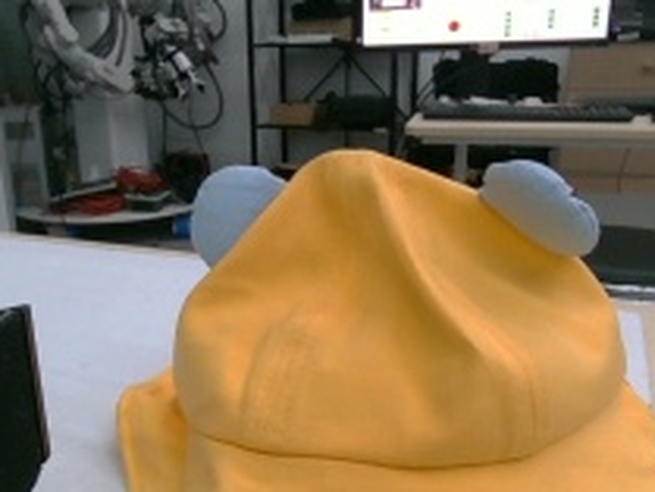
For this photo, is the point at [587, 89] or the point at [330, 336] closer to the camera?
The point at [330, 336]

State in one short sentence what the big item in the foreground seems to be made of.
It seems to be made of soft fabric.

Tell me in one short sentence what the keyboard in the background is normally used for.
It is used for typing on a computer.

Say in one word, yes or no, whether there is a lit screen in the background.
Yes

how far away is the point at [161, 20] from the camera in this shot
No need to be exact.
11 ft

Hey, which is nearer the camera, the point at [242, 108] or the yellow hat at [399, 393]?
The yellow hat at [399, 393]

